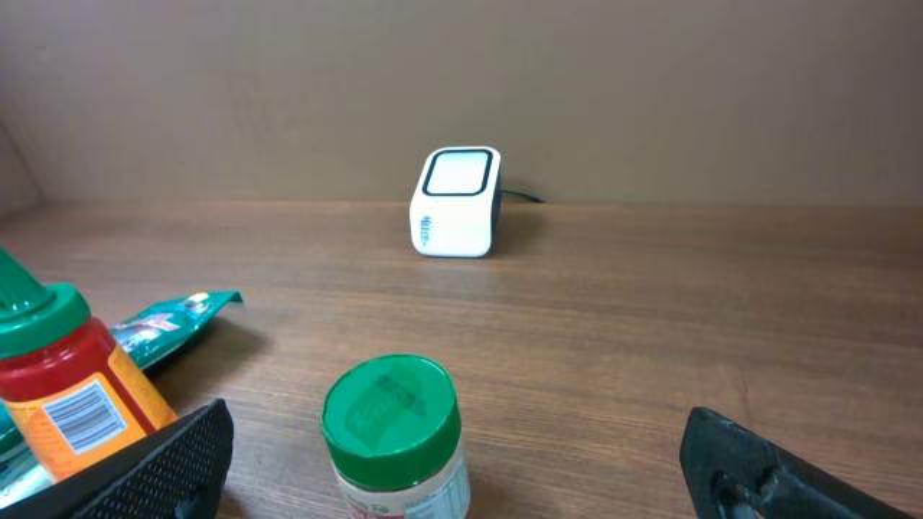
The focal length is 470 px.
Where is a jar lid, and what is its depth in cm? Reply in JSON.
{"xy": [392, 418], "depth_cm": 21.4}
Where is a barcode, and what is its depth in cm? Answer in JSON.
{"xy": [84, 417], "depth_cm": 25.0}
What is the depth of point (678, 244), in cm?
50.2
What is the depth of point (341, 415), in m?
0.218
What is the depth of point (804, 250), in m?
0.464
